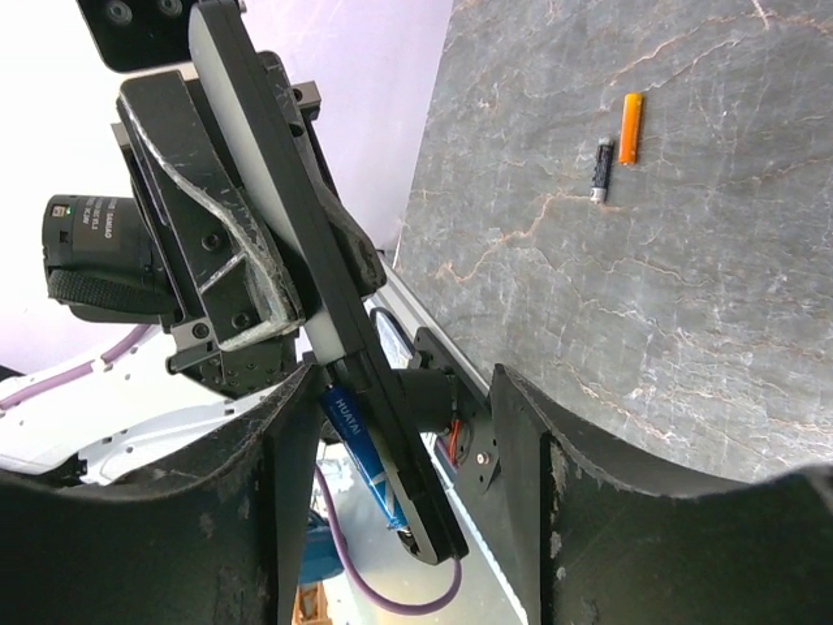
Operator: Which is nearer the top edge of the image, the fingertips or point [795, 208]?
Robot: Point [795, 208] is nearer the top of the image than the fingertips.
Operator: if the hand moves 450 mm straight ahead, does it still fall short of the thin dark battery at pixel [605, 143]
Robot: No
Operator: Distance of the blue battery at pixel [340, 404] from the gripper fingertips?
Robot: Around 24 mm to the blue battery at pixel [340, 404].
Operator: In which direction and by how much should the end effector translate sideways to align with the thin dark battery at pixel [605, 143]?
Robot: My estimate is 134 mm to the right.
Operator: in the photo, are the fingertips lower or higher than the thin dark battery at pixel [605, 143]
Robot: The fingertips are lower in the photo.
